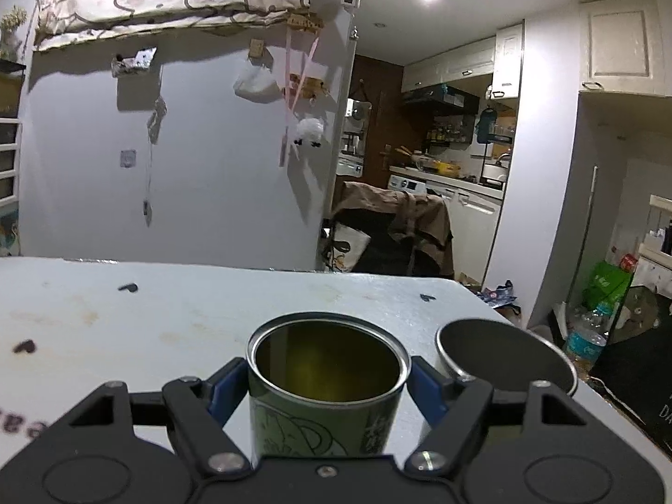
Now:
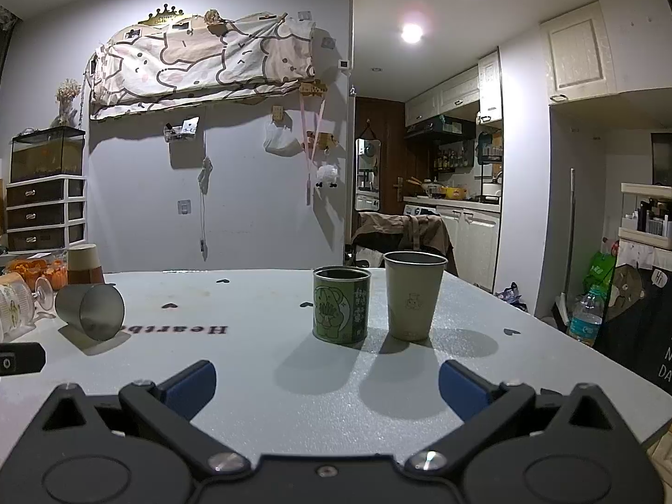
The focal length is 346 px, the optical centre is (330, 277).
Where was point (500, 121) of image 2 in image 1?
[515, 99]
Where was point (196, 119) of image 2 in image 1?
[153, 50]
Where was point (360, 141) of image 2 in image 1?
[349, 102]
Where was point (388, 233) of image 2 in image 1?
[378, 211]
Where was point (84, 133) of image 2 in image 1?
[25, 68]
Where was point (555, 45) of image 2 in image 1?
[595, 29]
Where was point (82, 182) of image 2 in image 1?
[16, 126]
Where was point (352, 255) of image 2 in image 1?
[330, 232]
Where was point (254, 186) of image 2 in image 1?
[216, 137]
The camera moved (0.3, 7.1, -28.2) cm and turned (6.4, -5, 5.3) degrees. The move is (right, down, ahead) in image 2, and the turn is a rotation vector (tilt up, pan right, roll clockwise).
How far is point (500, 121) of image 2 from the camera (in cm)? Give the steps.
Match in image 1: (515, 99)
Lens distortion: too large to triangulate
Estimated depth: about 183.3 cm
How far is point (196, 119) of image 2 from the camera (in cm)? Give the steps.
Match in image 1: (153, 50)
Lens distortion: too large to triangulate
Estimated depth: about 117.0 cm
